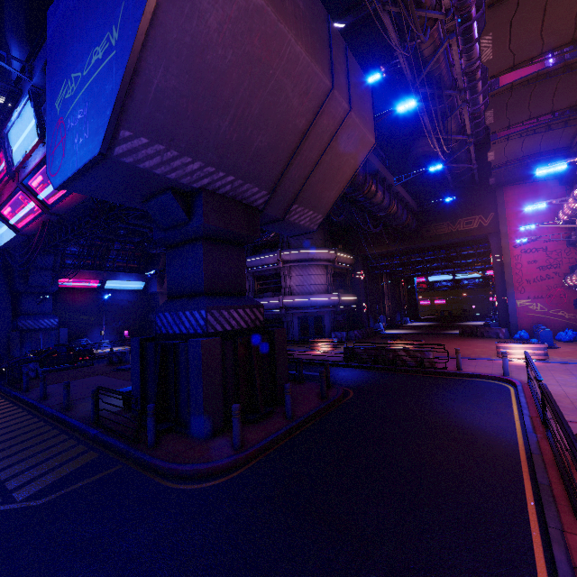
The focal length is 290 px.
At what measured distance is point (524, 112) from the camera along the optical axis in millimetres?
14555

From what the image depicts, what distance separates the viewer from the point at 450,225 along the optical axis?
27.9 metres

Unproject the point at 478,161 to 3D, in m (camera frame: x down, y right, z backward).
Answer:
(-11.91, 17.84, -27.12)

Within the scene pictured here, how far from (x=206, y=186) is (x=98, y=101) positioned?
325 centimetres

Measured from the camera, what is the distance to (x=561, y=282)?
71.6 feet

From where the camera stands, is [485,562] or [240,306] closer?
[485,562]

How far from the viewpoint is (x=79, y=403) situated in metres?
12.0

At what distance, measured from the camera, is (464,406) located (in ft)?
32.3

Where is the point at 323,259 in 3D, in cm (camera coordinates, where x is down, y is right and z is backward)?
(-294, 348, -2894)

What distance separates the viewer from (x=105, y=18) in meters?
6.79

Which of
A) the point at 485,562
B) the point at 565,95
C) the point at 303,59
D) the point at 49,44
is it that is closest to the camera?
the point at 485,562

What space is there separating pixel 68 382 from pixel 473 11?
2528cm

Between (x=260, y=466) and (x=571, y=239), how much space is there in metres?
25.3

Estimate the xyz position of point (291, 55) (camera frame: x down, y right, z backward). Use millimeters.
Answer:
(-6627, 90, -8203)

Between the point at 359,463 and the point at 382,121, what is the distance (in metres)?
26.6

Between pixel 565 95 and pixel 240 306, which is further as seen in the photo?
pixel 565 95

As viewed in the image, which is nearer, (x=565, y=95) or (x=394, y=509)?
(x=394, y=509)

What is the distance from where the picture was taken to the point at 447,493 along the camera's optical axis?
5441mm

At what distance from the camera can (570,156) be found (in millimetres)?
18484

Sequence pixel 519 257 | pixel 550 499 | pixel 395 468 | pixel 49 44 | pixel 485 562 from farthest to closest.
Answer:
pixel 519 257, pixel 49 44, pixel 395 468, pixel 550 499, pixel 485 562

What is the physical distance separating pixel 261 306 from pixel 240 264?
1.77 meters

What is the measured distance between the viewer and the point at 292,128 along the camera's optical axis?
9.88 metres

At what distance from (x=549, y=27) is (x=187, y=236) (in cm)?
1448
